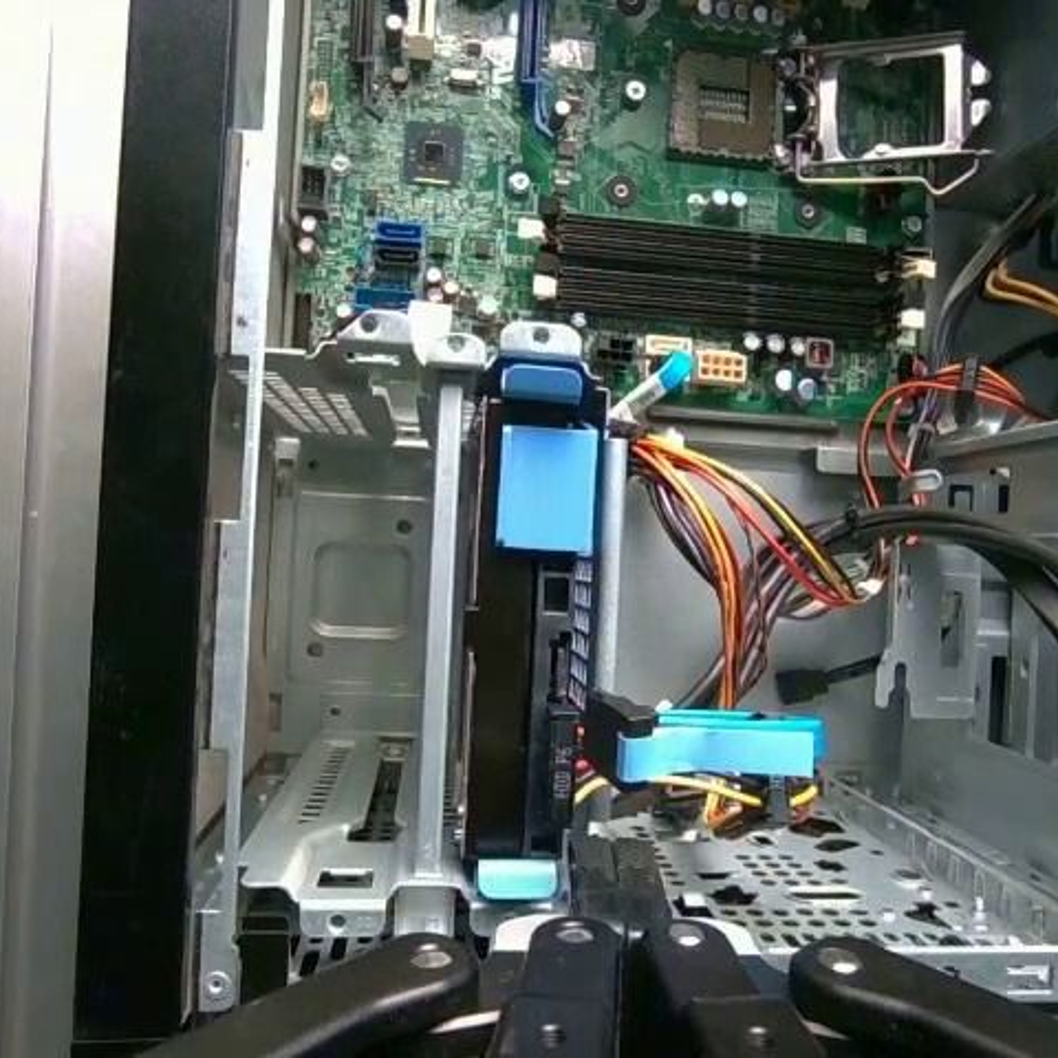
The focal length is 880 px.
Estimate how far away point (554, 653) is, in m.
0.191
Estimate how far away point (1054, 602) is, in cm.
24.8
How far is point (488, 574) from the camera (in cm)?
18.8
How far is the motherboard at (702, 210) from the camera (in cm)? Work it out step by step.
Actual size ≈ 24.3 cm
Edges: (294, 210), (926, 210)
Size in pixels = 926 - 294 = 632 px
Depth = focal length * actual size / size in pixels = 880 * 24.3 / 632 = 33.8 cm
